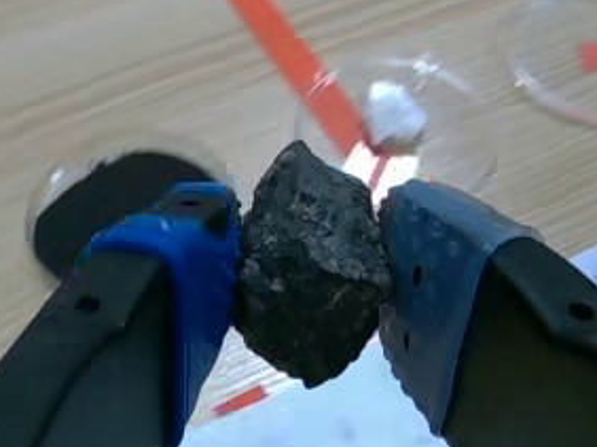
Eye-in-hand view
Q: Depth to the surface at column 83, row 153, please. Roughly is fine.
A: Estimated at 0.37 m.
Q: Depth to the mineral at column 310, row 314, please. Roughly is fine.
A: Estimated at 0.13 m.
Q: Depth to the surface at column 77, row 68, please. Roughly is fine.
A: Estimated at 0.41 m.
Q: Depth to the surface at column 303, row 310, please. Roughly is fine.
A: Estimated at 0.13 m.
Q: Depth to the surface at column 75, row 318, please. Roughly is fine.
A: Estimated at 0.10 m.
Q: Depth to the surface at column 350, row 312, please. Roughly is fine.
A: Estimated at 0.12 m.
